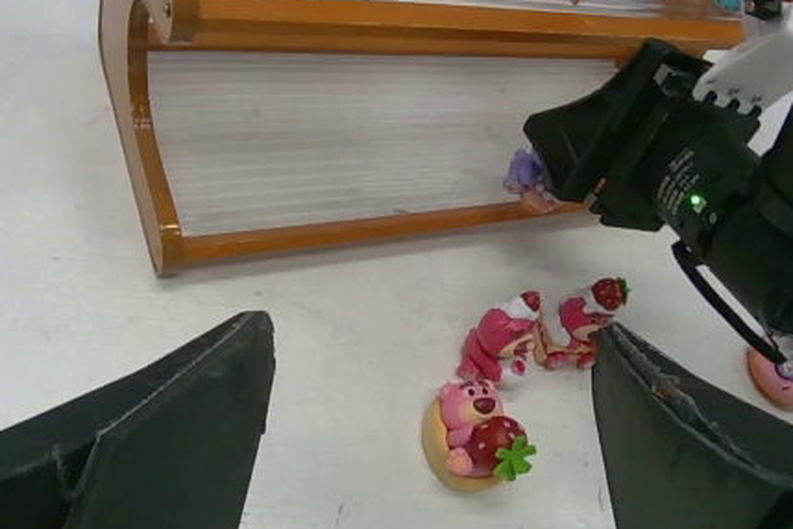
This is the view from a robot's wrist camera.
Would the strawberry near (612,293) get closer to the centre if the camera's view shifted left?
No

If a tool sits on the right side of the strawberry near (612,293) in the camera's view and pushes it sideways, will the strawberry near (612,293) move away from the gripper?
No

